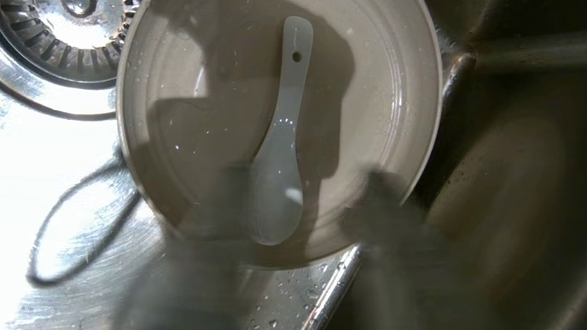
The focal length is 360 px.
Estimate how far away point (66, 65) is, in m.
0.196
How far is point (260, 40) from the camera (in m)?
0.215
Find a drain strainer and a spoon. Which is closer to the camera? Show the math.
Drain strainer: at (51, 45), depth ≈ 19.3 cm
Spoon: at (281, 144), depth ≈ 22.7 cm
Comparison: 19.3 < 22.7
Closer to the camera: drain strainer
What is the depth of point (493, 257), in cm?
22.2
